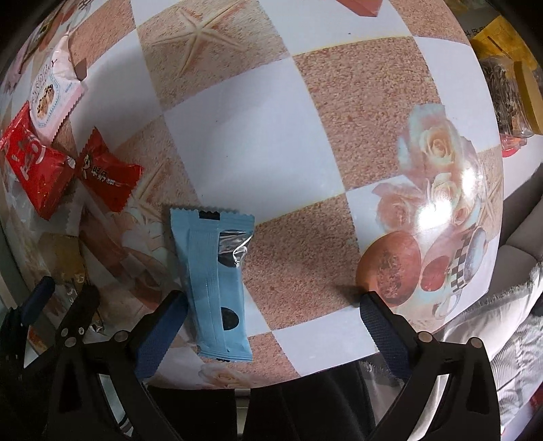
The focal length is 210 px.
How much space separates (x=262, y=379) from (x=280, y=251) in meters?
0.158

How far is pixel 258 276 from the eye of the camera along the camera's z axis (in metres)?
0.135

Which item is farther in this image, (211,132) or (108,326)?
(108,326)

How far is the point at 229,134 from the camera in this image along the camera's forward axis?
10.3 centimetres

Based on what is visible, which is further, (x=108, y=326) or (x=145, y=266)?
(x=108, y=326)

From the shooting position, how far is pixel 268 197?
0.117m

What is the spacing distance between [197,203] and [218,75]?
7.7 centimetres

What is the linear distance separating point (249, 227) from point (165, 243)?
6.0 centimetres

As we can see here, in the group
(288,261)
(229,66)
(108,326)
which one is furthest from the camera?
(108,326)

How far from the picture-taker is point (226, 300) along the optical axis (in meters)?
0.129

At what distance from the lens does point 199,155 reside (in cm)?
10.7

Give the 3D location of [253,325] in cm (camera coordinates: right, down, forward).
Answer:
(-1.6, 7.4, 15.3)

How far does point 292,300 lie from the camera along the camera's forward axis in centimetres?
14.2

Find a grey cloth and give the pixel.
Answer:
[502,305]

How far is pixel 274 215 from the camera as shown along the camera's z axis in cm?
12.0

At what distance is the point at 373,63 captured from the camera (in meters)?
0.084

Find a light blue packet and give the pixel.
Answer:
(213, 281)

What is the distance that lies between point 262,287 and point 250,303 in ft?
0.059

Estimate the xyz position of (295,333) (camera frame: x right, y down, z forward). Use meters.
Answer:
(0.018, 0.082, 0.154)
